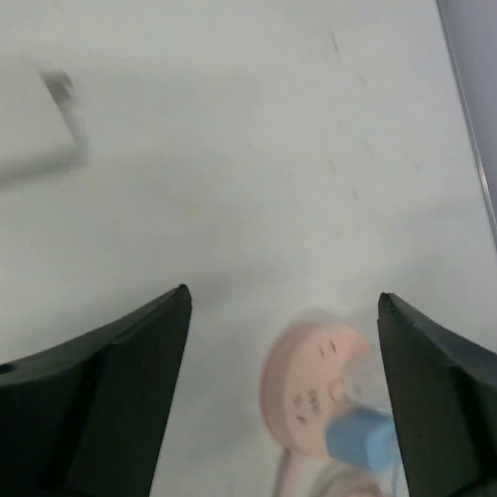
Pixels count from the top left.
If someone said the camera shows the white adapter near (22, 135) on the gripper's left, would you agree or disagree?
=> agree
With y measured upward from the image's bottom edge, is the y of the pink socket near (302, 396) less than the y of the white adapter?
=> yes
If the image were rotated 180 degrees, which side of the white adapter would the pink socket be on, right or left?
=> left
